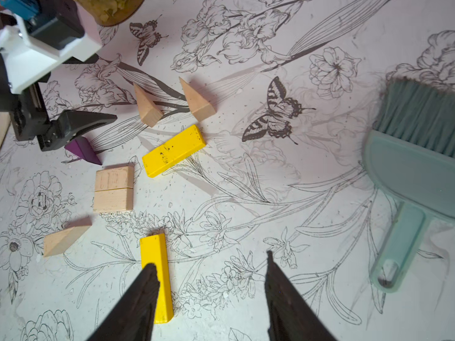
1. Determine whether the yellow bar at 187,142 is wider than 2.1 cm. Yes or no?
Yes
